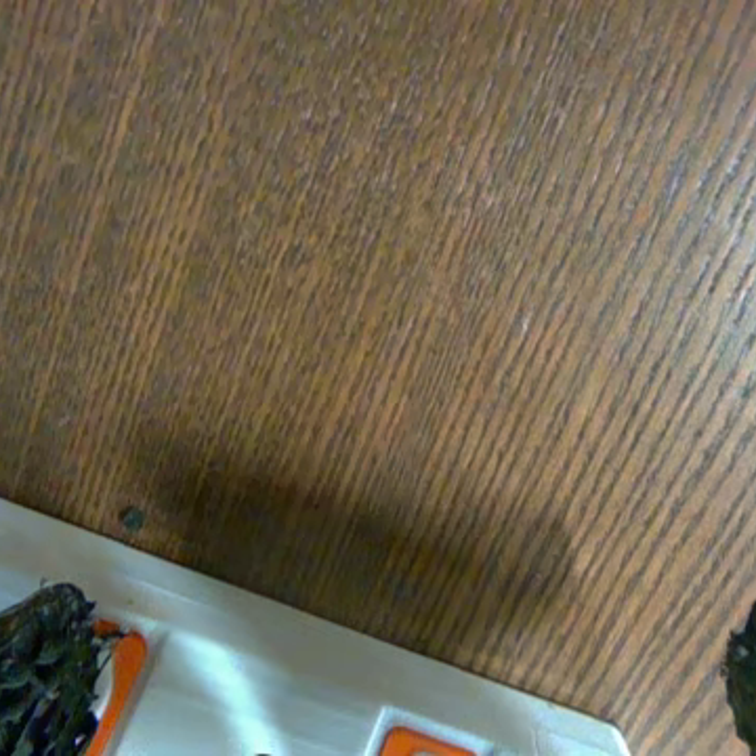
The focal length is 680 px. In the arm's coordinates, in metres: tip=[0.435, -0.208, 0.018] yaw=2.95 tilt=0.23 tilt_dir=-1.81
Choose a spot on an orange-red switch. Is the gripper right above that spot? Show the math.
Orange-red switch: pixel (124, 677)
Going straight down, the gripper lands at: (418, 544)
Gap right in the image: about -0.043 m
Gap up in the image: about -0.010 m
Image right, in the arm's axes = (cos(yaw), sin(yaw)) = (cos(2.95), sin(2.95)) = (-0.982, 0.190)
Image up, in the arm's axes = (-sin(yaw), cos(yaw)) = (-0.190, -0.982)
Move = gap right * image right + gap up * image up = -0.043 * (-0.982, 0.190) + (-0.010) * (-0.190, -0.982) = (0.044, 0.002) m
Goal = tip + move = (0.435, -0.208) + (0.044, 0.002) = (0.479, -0.206) m
Length of the move = sqrt(0.044^2 + 0.002^2) = 0.044 m
Lined up (within 0.02 m)? 0.044 >= 0.02, so no
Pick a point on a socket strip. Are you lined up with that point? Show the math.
Socket strip: pixel (259, 652)
Going straight down, the gripper lands at: (418, 544)
Gap right in the image: about -0.025 m
Gap up in the image: about -0.010 m
Image right, in the arm's axes = (cos(yaw), sin(yaw)) = (cos(2.95), sin(2.95)) = (-0.982, 0.190)
Image up, in the arm's axes = (-sin(yaw), cos(yaw)) = (-0.190, -0.982)
Move = gap right * image right + gap up * image up = -0.025 * (-0.982, 0.190) + (-0.010) * (-0.190, -0.982) = (0.026, 0.005) m
Goal = tip + move = (0.435, -0.208) + (0.026, 0.005) = (0.461, -0.203) m
Length of the move = sqrt(0.026^2 + 0.005^2) = 0.026 m
Lined up (within 0.02 m)? 0.026 >= 0.02, so no
